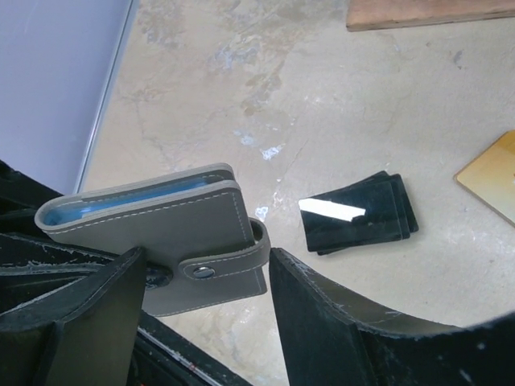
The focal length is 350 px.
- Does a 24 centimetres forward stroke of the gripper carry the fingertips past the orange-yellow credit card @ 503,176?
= yes
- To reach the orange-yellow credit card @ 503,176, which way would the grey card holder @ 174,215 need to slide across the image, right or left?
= right
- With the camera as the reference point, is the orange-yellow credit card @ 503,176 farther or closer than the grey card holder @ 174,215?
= farther
